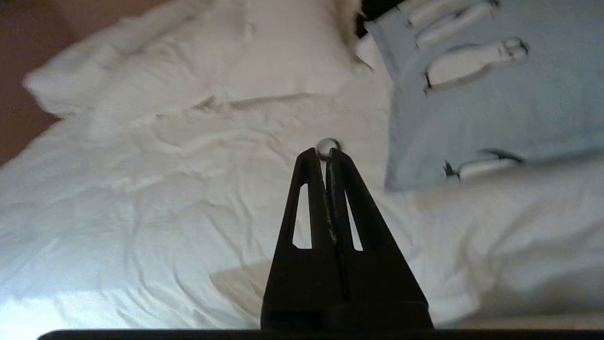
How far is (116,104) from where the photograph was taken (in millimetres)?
1111

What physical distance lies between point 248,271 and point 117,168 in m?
0.63

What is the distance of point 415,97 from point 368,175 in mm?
208

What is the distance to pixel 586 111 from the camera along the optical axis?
30.4cm

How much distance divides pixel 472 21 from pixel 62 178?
1195 mm

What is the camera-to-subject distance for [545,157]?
1.056ft

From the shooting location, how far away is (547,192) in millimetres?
363

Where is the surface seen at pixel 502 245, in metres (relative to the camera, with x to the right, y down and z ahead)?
(0.257, 0.095, 0.381)

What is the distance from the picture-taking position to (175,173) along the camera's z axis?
0.81 metres

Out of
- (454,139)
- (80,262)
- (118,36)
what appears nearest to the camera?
(454,139)

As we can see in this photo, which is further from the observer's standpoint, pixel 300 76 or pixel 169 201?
pixel 300 76

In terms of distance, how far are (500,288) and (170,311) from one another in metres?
0.58

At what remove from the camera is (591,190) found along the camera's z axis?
0.35 m

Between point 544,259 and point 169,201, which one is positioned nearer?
point 544,259

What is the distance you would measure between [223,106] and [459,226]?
2.749ft

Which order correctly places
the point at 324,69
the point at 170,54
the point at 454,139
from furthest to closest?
the point at 170,54 → the point at 324,69 → the point at 454,139

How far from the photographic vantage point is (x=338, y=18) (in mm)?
1024

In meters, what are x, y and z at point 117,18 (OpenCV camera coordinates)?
(-1.467, -1.219, 2.407)

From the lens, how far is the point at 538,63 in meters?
0.33

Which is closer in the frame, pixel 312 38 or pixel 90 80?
pixel 312 38

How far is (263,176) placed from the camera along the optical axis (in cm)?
69.0

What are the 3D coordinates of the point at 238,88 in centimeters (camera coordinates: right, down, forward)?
(-19.1, -24.9, 92.1)

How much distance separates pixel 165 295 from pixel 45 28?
2.70m
